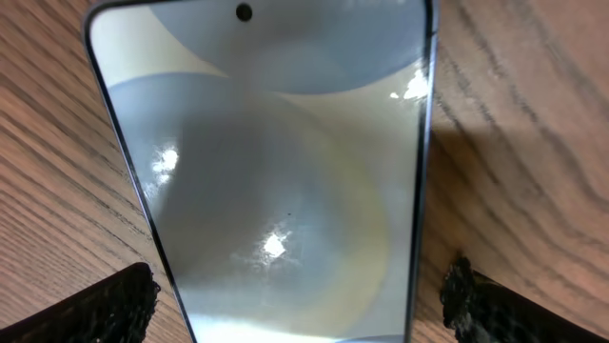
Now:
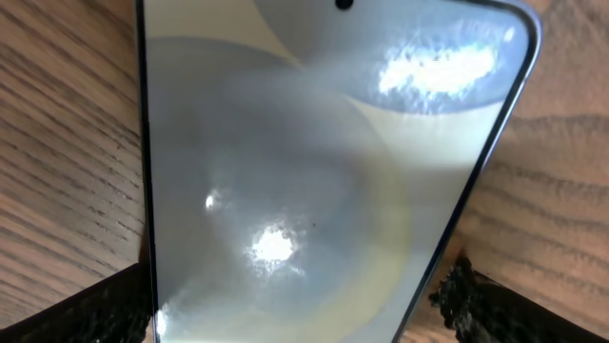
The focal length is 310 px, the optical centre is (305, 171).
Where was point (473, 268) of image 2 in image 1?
on the gripper
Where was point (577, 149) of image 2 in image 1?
out of view
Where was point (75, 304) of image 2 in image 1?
on the gripper
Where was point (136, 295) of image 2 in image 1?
on the gripper
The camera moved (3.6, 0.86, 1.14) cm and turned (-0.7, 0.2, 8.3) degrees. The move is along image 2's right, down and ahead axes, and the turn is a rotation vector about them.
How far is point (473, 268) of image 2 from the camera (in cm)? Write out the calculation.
Match in image 1: it moves with the camera, so can't triangulate
Depth ~ 9.3 cm
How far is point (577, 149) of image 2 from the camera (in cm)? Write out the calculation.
Match in image 1: out of view, so can't triangulate
Depth ~ 7.6 cm
